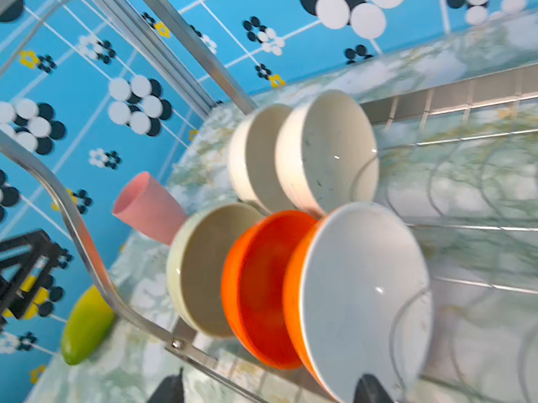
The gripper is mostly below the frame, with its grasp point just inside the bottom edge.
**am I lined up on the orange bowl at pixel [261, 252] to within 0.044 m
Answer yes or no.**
No

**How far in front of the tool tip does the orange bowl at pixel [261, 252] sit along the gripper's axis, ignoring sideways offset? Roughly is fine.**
0.16 m

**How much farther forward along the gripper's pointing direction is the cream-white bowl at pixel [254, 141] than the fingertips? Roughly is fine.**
0.27 m

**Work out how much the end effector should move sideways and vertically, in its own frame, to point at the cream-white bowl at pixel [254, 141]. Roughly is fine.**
0.01 m left, 0.03 m down

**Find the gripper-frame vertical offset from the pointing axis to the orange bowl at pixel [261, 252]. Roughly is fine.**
0.07 m down

